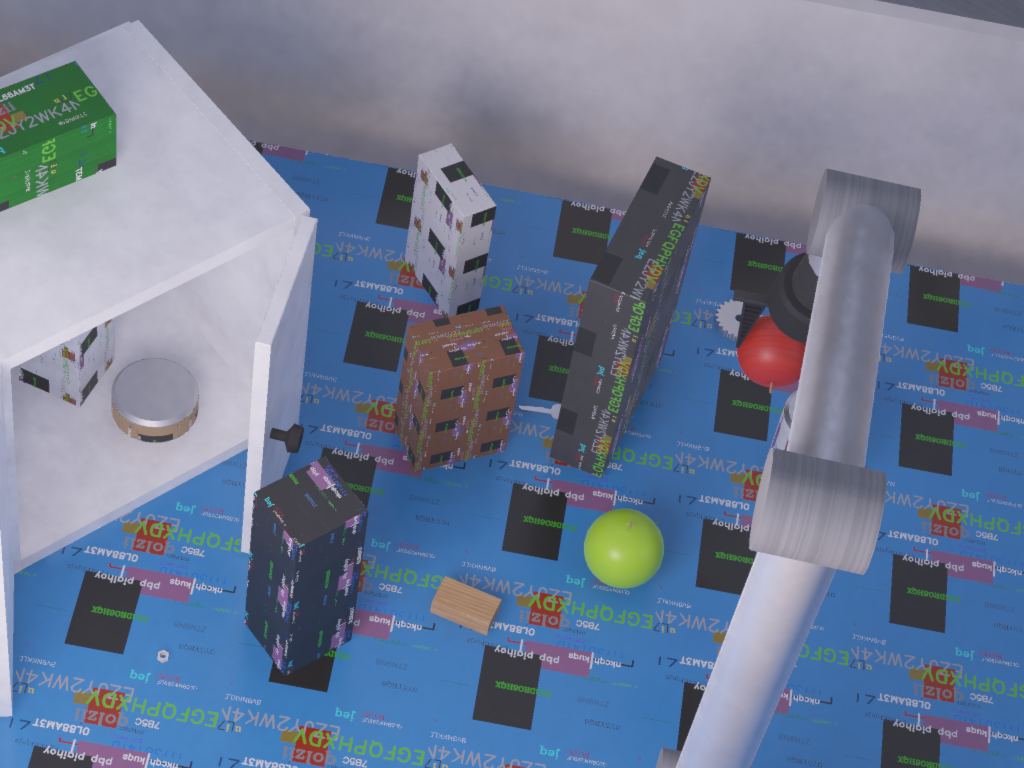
### depth of the box at pixel <628, 315>
Roughly 2.39 meters.

### Range to the block at pixel <465, 605>?
Roughly 2.45 meters.

### How far into the scene is the point at <475, 622>, counting from the camera?
Roughly 2.45 meters.

### I'd like the distance from the camera to the can at pixel <154, 400>.
Roughly 2.52 meters.

### Now determine: the key at pixel <542, 410> or the point at <812, 483>, which is farther from the camera?
The key at pixel <542, 410>.

### As seen in the photo, which lies farther from the camera: the point at <143, 322> or the point at <804, 495>?
The point at <143, 322>.

### Taking depth into account, what's the distance between the key at pixel <542, 410> and the can at pixel <154, 400>?
Roughly 0.40 meters.

### Say the depth of the point at <48, 391>.
Roughly 2.54 meters.

